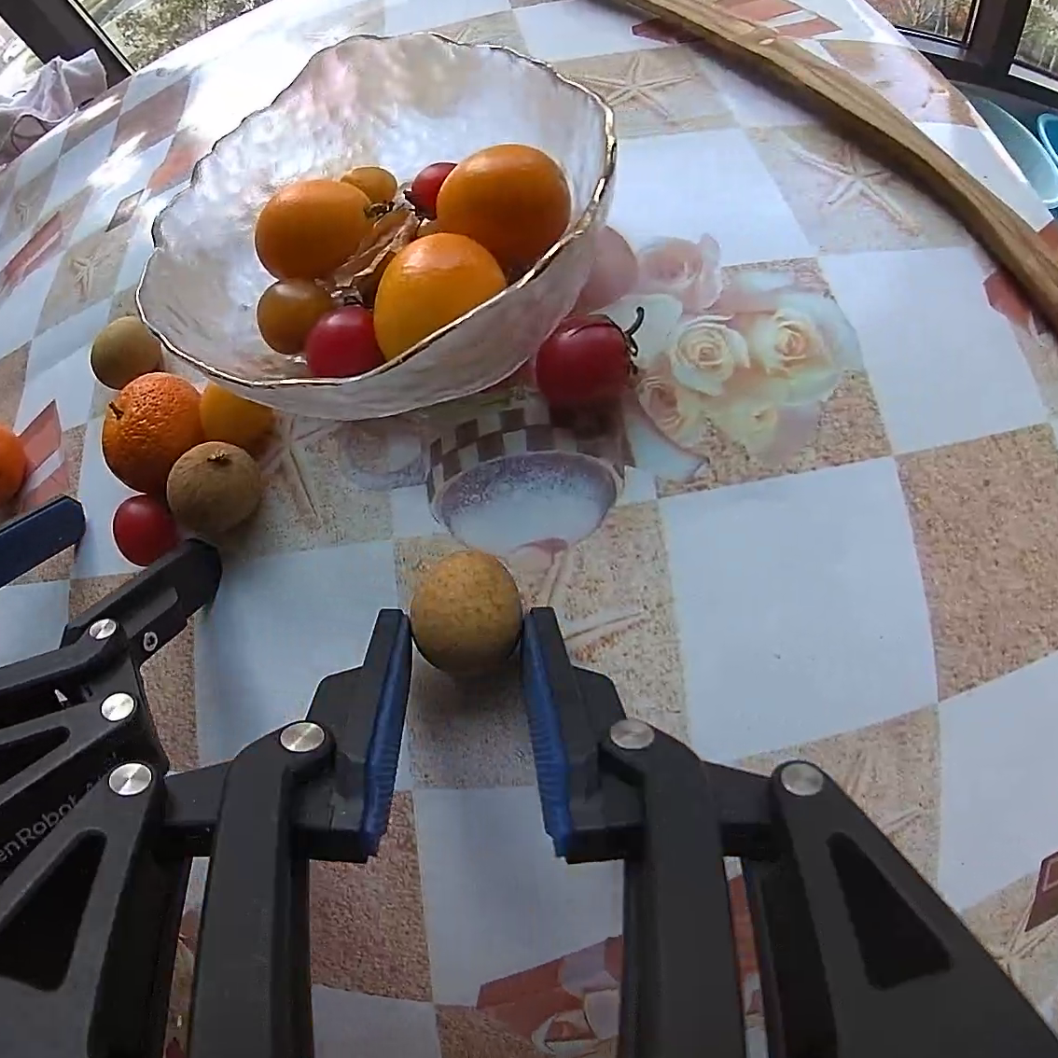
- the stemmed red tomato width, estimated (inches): 0.9
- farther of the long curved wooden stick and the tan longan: long curved wooden stick
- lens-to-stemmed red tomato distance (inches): 5.0
